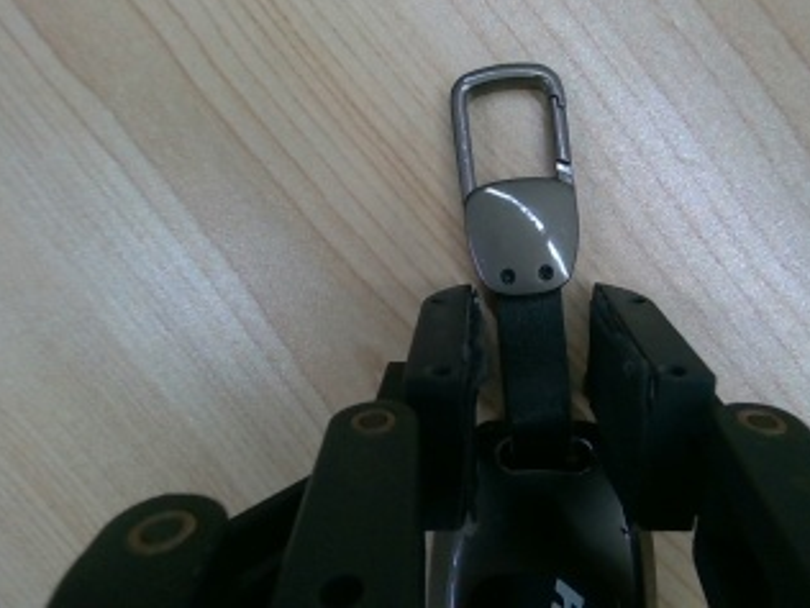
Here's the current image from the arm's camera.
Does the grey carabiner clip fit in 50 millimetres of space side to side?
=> yes
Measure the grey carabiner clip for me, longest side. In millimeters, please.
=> 42
